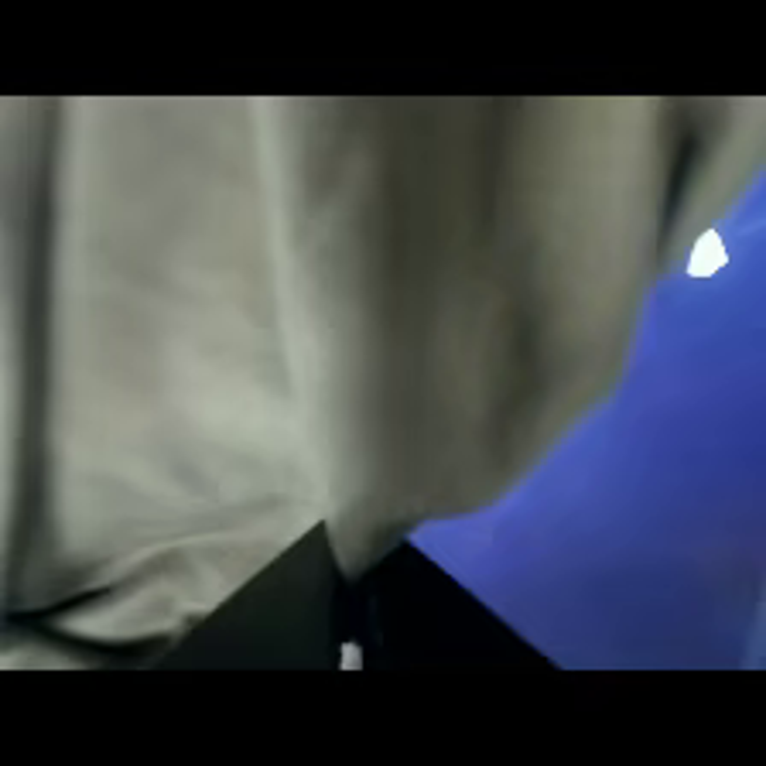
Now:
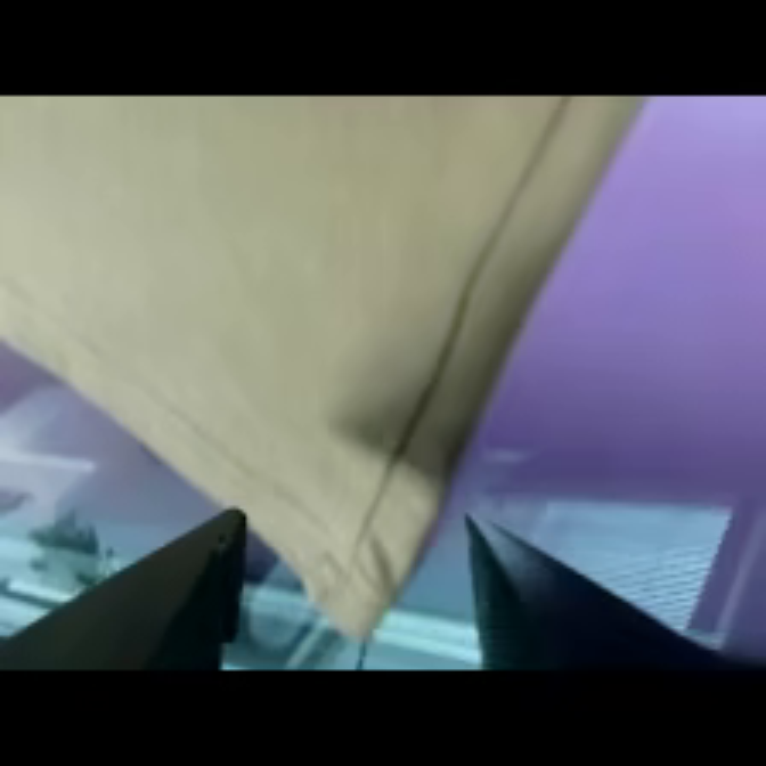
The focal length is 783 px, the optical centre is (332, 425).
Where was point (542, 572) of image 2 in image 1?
on the gripper
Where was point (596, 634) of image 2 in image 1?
on the gripper
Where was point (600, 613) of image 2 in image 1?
on the gripper
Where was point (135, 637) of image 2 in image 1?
on the gripper
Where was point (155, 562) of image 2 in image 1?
on the gripper
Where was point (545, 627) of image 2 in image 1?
on the gripper
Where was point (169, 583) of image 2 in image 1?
on the gripper
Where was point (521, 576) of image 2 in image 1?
on the gripper
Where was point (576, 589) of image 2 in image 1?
on the gripper
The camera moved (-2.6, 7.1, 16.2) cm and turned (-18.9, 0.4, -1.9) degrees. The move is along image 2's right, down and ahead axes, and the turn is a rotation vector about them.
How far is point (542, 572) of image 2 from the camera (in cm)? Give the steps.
In image 1: it moves with the camera, so can't triangulate
Estimated depth ≈ 13.3 cm
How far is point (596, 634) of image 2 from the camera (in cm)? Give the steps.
In image 1: it moves with the camera, so can't triangulate
Estimated depth ≈ 11.0 cm
